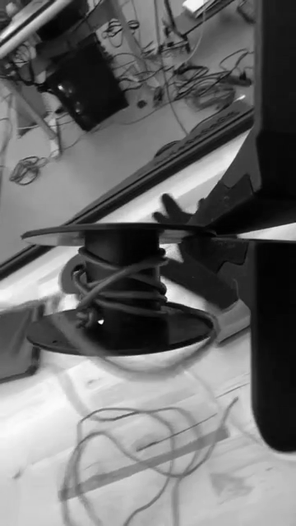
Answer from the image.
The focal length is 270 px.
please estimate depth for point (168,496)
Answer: Approx. 24.1 cm
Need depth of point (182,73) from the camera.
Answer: Approx. 208.4 cm
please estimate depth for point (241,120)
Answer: Approx. 41.3 cm
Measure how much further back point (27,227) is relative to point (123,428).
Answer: Approx. 175.9 cm
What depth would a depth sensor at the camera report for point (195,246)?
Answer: Approx. 9.1 cm
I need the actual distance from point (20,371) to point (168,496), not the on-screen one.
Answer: Approx. 23.9 cm
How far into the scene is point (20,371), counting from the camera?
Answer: Approx. 36.4 cm
